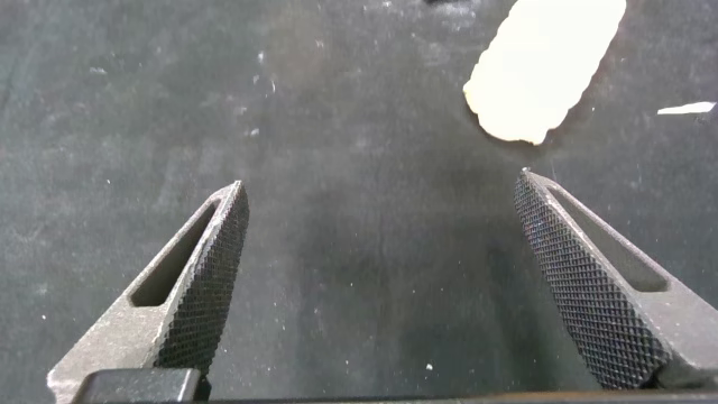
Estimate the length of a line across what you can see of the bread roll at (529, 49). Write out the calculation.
True span ≈ 5.9 cm
Opposite edges: (498, 30), (587, 86)
Span in the image = √((587 - 498)² + (86 - 30)²) = 105 px
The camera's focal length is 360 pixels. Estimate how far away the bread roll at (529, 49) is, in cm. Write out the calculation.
Depth = focal length × true span / span in the image = 360 × 5.9 / 105 = 20.2 cm
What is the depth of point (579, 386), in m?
0.168
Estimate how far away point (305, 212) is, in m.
0.198
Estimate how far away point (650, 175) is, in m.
0.207
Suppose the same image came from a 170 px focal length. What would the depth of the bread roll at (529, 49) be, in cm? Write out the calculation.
Depth = focal length × true span / span in the image = 170 × 5.9 / 105 = 9.6 cm
